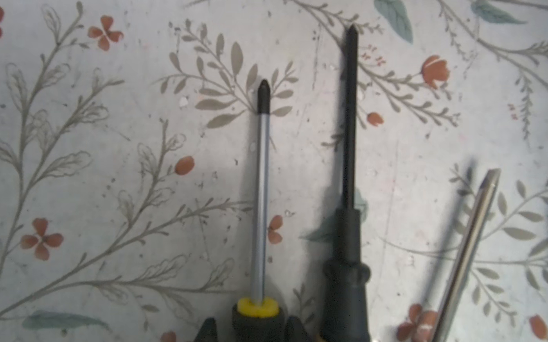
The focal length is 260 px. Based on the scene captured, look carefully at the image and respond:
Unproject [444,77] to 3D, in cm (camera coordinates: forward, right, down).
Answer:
(11.3, 6.7, -3.4)

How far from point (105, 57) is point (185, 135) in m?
0.041

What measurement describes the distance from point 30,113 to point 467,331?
0.184 m

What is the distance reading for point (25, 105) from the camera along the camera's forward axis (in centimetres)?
9.1

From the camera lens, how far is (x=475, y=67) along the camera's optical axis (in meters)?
0.115

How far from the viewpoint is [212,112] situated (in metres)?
0.100

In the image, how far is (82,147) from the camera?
9.3 centimetres

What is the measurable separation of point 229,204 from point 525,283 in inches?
4.72

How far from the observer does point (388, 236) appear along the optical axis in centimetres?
10.5

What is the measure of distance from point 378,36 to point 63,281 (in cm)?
14.9

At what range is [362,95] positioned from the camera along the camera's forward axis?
4.25 inches

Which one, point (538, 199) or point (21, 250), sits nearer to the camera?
point (21, 250)

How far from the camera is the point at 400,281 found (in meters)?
0.105

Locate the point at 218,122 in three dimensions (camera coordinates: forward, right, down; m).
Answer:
(0.100, -0.022, -0.017)

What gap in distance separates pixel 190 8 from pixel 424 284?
0.135 meters

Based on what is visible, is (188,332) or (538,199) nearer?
(188,332)

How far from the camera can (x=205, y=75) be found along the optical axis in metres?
0.101

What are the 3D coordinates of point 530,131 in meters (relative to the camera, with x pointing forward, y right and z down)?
(0.116, 0.102, -0.014)

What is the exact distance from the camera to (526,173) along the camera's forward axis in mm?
114

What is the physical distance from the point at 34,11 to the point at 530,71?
0.196m
